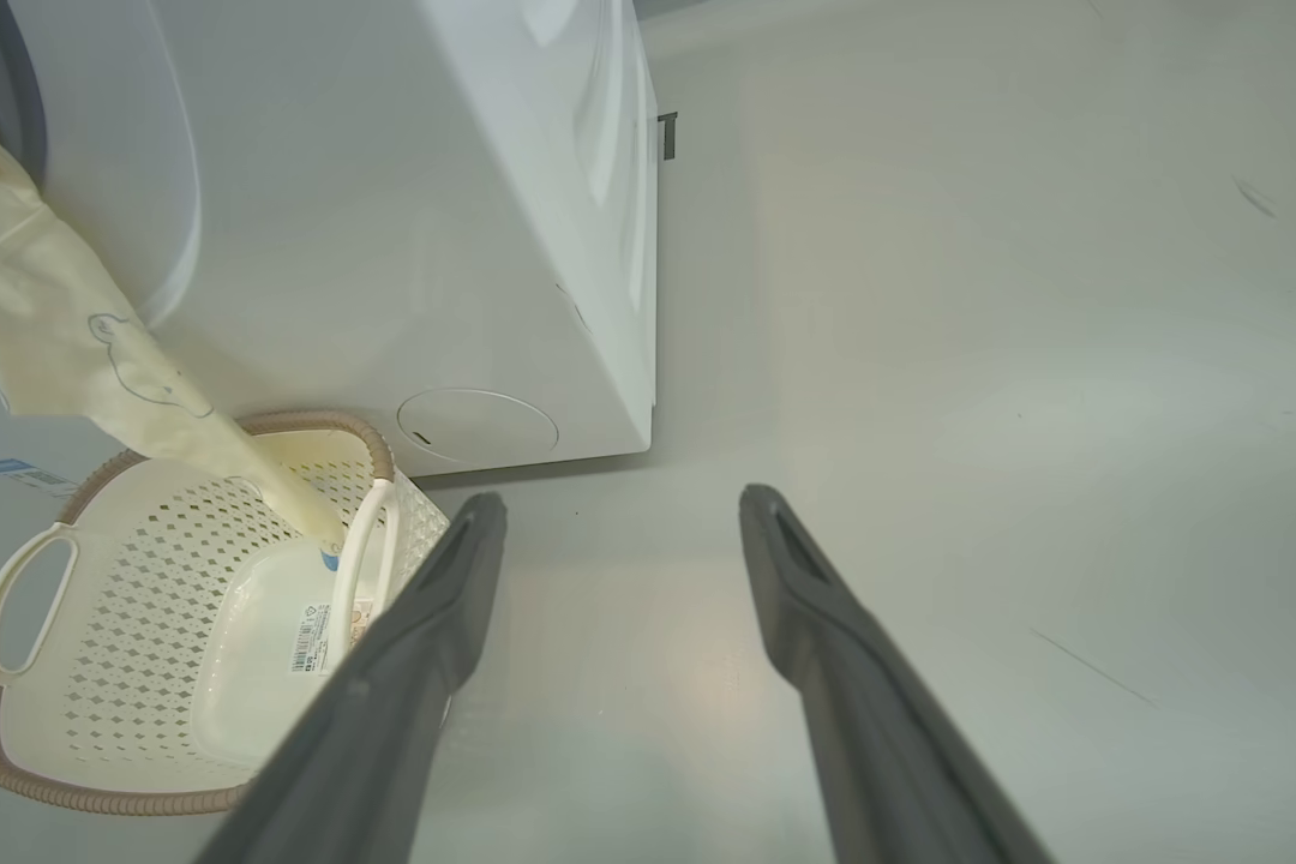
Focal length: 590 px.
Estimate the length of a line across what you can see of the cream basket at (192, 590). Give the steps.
Actual size ≈ 26.8 cm
Edges: (30, 797), (332, 413)
Size in pixels = √((332 - 30)² + (797 - 413)²) = 489 px
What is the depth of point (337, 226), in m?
0.24
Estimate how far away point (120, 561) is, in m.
0.44
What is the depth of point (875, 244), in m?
0.48
